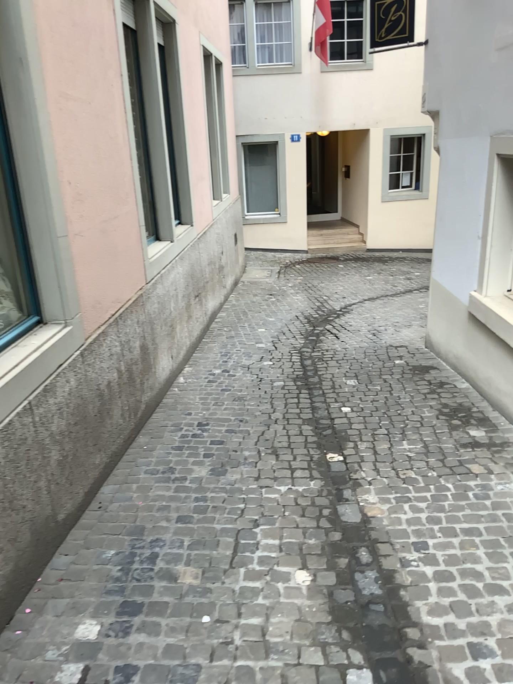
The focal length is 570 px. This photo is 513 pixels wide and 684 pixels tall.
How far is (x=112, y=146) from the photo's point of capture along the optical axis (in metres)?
3.57

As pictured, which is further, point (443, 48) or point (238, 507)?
point (443, 48)

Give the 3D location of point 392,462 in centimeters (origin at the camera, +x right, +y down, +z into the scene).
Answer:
(84, 78, 346)

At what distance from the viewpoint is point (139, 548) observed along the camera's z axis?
270 cm

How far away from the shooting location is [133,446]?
12.5 feet

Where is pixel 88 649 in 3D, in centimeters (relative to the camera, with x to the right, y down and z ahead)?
(-62, 116, 210)

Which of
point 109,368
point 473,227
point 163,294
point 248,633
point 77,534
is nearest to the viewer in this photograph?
point 248,633

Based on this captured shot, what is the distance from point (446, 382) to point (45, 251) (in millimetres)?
3392

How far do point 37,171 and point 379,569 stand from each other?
8.08 feet

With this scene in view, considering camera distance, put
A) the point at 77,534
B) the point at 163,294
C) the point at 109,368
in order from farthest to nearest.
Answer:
1. the point at 163,294
2. the point at 109,368
3. the point at 77,534

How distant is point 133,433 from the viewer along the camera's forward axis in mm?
3990

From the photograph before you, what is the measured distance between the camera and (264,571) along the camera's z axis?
2.53 meters

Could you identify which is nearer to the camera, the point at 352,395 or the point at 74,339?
the point at 74,339

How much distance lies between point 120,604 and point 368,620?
1001 mm

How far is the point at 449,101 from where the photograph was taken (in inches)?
171

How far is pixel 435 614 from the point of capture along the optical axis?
7.30 feet

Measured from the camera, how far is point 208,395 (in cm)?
475

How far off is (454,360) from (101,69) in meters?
3.51

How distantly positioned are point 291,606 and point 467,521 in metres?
1.04

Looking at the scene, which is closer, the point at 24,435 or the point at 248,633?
the point at 248,633

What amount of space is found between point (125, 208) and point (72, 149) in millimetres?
659

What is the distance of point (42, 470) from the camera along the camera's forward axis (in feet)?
8.46

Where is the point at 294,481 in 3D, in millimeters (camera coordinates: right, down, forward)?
(225, 854, 3316)
